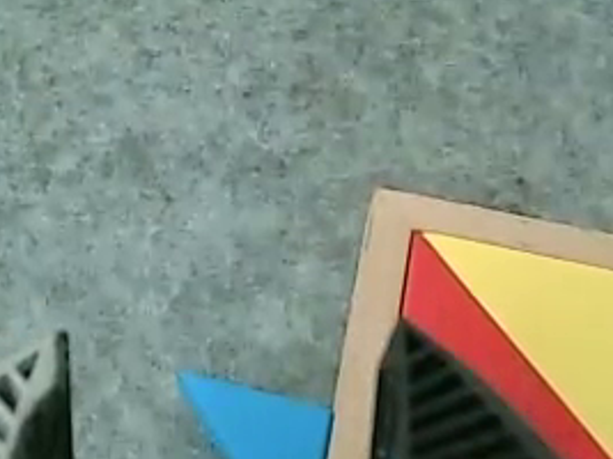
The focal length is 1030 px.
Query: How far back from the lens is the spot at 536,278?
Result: Roughly 240 millimeters from the viewpoint.
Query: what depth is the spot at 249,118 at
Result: About 268 millimeters from the camera.
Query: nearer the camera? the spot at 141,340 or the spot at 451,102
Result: The spot at 141,340 is closer to the camera.
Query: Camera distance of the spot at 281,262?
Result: Close to 247 millimeters.
